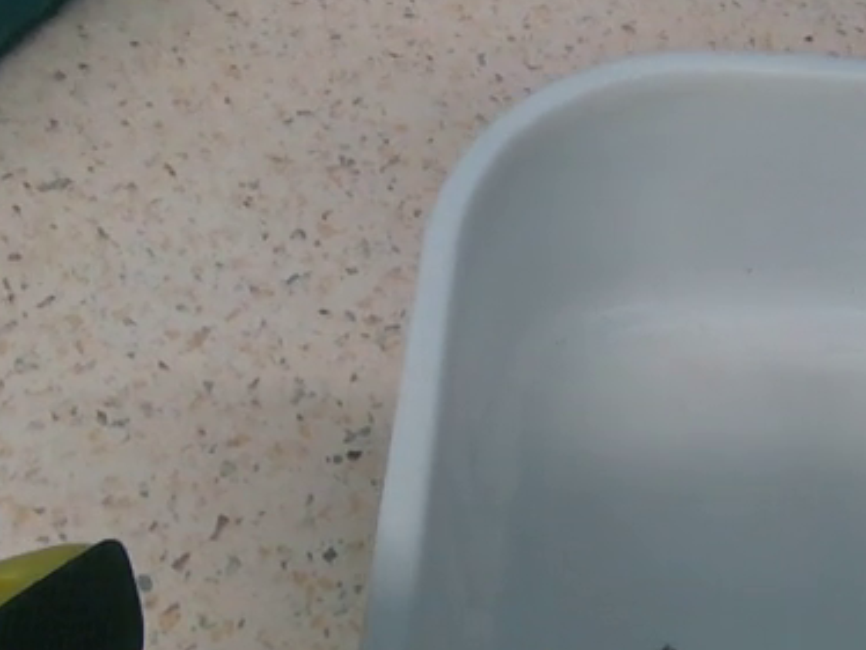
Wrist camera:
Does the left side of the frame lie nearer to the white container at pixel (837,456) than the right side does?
no

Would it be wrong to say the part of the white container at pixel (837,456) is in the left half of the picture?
yes

